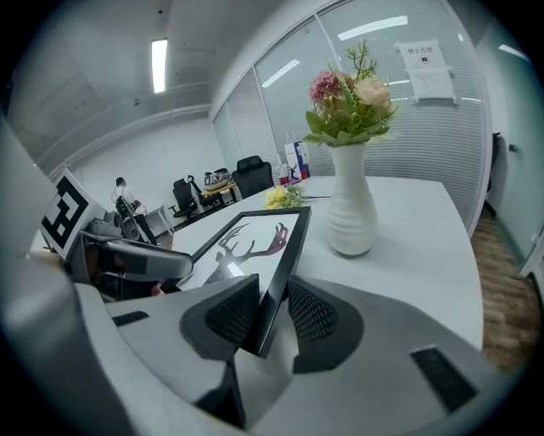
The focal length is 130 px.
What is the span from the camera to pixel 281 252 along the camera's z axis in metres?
0.140

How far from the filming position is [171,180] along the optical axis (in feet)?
9.506

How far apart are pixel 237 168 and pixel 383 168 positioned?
1.561 m

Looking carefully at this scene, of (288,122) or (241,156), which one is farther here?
(241,156)

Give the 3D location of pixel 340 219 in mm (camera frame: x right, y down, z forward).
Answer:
(116, 3, 204)

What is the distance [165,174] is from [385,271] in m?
4.184

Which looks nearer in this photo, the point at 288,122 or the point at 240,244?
the point at 240,244

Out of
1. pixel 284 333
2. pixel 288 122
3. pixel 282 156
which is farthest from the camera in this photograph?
pixel 282 156

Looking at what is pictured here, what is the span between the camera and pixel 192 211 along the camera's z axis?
10.083 feet

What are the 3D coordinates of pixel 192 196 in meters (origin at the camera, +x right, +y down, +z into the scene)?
(-2.049, -0.543, 3.001)

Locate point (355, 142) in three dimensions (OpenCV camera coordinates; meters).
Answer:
(0.116, -0.105, 0.146)

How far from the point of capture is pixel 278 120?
1449mm

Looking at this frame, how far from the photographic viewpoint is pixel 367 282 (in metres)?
0.176

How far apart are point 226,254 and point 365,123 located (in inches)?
9.50

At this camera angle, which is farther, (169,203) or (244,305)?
(169,203)

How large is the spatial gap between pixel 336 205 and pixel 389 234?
18.1 centimetres

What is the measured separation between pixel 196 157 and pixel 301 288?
4076 mm

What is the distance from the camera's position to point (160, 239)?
110.56 inches

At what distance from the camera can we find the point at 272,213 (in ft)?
0.690

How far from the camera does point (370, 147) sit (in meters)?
0.845

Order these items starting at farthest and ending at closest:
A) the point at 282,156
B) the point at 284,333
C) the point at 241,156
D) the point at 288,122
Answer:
the point at 241,156, the point at 282,156, the point at 288,122, the point at 284,333

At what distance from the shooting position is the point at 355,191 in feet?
0.589

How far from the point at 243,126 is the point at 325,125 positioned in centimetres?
254.5
